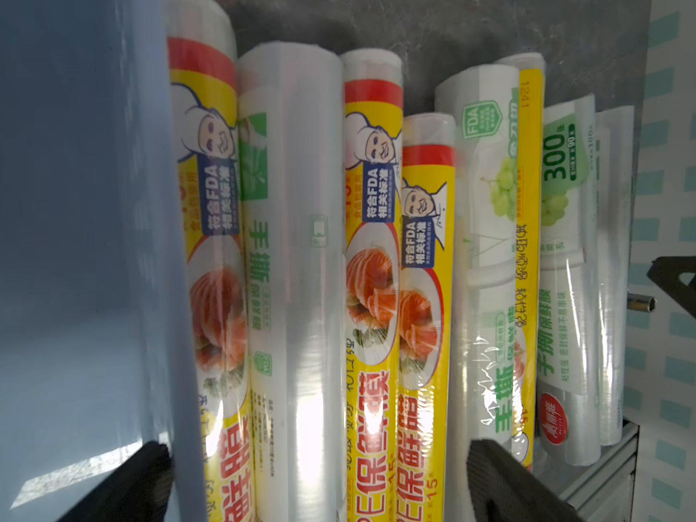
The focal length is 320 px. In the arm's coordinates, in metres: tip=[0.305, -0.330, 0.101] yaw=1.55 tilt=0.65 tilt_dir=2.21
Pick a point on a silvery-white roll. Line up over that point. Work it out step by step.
Silvery-white roll: at (290, 77)
Where the gripper would land: (258, 400)
Offset right in the picture ≈ 0.013 m
Offset up in the picture ≈ 0.120 m
Picture right, in the arm's axes = (cos(yaw), sin(yaw)) = (cos(1.55), sin(1.55)) = (0.021, 1.000)
Picture up, in the arm's axes = (-sin(yaw), cos(yaw)) = (-1.000, 0.021)
Move = offset right × picture right + offset up × picture up = 0.013 × (0.021, 1.000) + 0.120 × (-1.000, 0.021) = (-0.120, 0.016) m
Goal = tip + move = (0.305, -0.330) + (-0.120, 0.016) = (0.185, -0.314) m
Distance to move = √((-0.120)² + 0.016²) = 0.121 m
Lined up before the move (within 0.02 m)? 0.121 ≥ 0.02, so no
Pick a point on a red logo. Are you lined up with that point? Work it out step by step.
Red logo: at (552, 415)
Where the gripper would land: (258, 400)
Offset right in the picture ≈ 0.298 m
Offset up in the picture ≈ -0.090 m
Picture right, in the arm's axes = (cos(yaw), sin(yaw)) = (cos(1.55), sin(1.55)) = (0.021, 1.000)
Picture up, in the arm's axes = (-sin(yaw), cos(yaw)) = (-1.000, 0.021)
Move = offset right × picture right + offset up × picture up = 0.298 × (0.021, 1.000) + (-0.090) × (-1.000, 0.021) = (0.096, 0.296) m
Goal = tip + move = (0.305, -0.330) + (0.096, 0.296) = (0.401, -0.034) m
Distance to move = √(0.096² + 0.296²) = 0.311 m
Lined up (within 0.02 m)? 0.311 ≥ 0.02, so no
